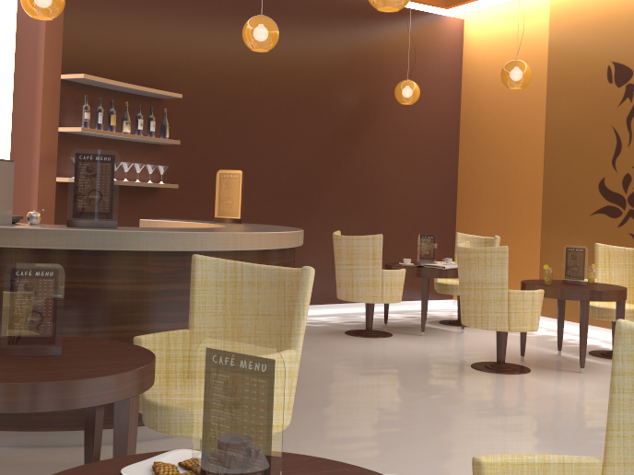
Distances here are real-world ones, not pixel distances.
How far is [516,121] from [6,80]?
5744mm

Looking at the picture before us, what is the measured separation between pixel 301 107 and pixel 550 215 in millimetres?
3103

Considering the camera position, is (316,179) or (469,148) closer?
(316,179)

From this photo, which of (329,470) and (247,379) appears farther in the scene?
(329,470)

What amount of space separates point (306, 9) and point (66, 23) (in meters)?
3.22

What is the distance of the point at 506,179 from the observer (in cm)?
992

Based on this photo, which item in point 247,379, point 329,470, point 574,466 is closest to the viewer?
point 247,379

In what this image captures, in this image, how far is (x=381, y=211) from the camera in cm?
1010

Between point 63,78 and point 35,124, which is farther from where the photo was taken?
point 35,124

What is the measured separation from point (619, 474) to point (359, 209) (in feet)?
26.2

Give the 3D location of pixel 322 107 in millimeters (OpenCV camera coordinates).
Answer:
(59, -1525, 9487)

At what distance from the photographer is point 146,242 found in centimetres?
418

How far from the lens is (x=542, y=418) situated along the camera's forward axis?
5132mm

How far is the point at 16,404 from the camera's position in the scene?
101 inches

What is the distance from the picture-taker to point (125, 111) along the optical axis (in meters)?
7.39

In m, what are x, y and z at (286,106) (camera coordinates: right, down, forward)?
(-0.35, -1.48, 9.16)

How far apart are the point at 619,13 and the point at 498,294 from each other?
3.94 metres

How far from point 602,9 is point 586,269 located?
3.29 meters

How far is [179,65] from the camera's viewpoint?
808 centimetres

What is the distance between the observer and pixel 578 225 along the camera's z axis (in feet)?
29.3

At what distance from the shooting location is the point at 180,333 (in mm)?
3720

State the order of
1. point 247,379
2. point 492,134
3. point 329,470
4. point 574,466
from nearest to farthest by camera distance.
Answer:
1. point 247,379
2. point 329,470
3. point 574,466
4. point 492,134

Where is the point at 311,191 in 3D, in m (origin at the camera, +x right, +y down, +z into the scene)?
(-0.06, -0.54, 9.47)
